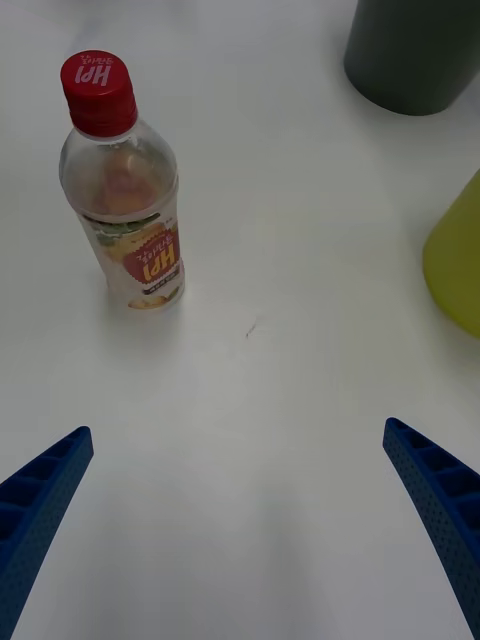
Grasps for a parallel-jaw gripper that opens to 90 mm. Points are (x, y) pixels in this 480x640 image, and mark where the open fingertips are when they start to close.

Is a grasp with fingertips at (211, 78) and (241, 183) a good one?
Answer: No

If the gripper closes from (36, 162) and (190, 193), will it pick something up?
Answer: No

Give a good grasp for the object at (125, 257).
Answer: [[29, 123], [176, 155]]

